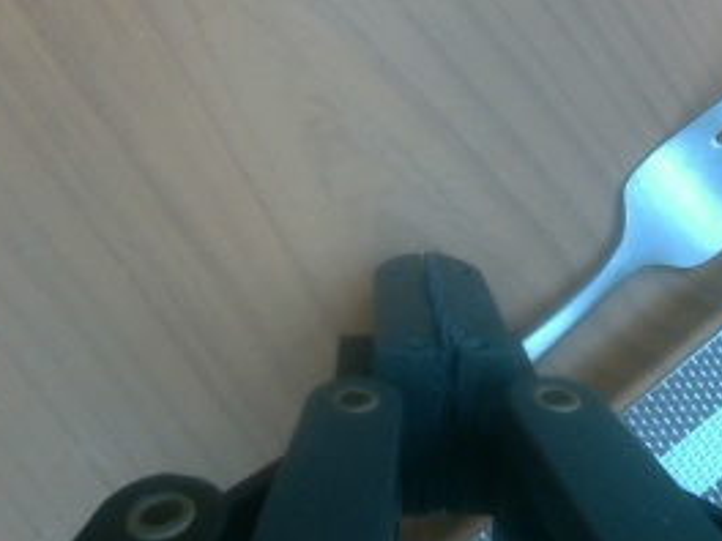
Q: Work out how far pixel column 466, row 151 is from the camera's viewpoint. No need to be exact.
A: 5 in
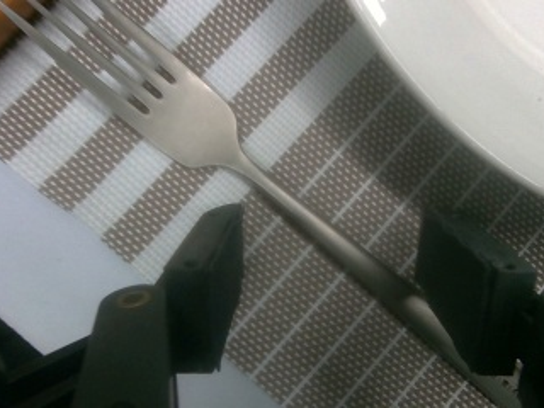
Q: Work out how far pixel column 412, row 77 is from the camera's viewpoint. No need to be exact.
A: 3 in
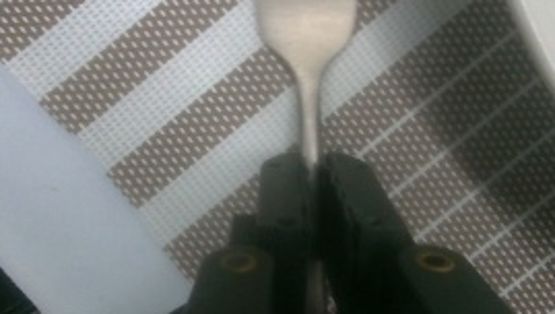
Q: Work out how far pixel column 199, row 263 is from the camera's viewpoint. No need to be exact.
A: 4 in
